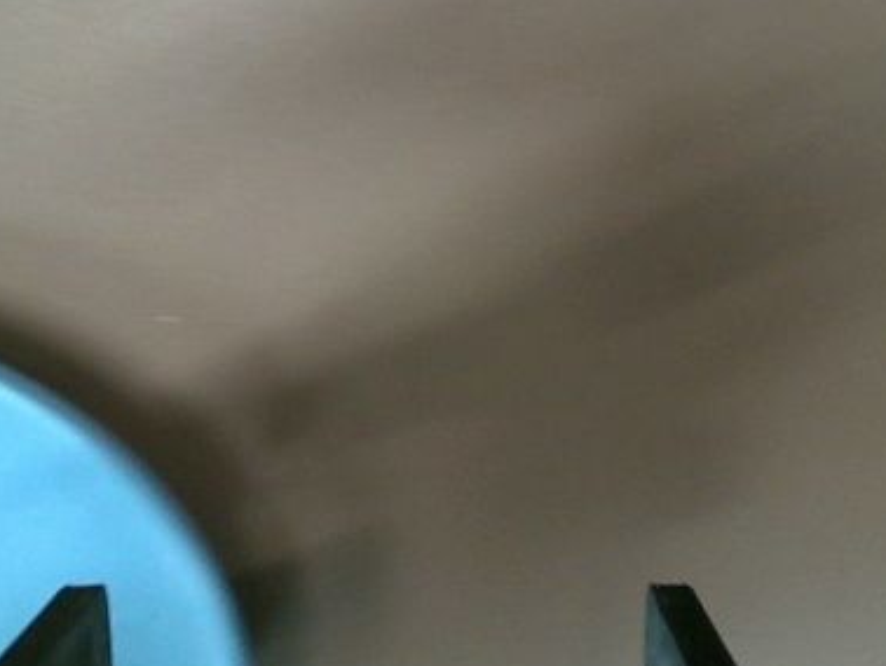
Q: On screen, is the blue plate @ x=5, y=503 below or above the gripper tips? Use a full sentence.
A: The blue plate @ x=5, y=503 appears above the gripper tips in the image.
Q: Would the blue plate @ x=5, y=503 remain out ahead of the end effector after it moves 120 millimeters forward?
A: No
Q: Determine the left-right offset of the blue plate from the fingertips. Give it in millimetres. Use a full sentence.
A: Lining my fingers up with the blue plate takes a sideways move of 96 millimeters left.
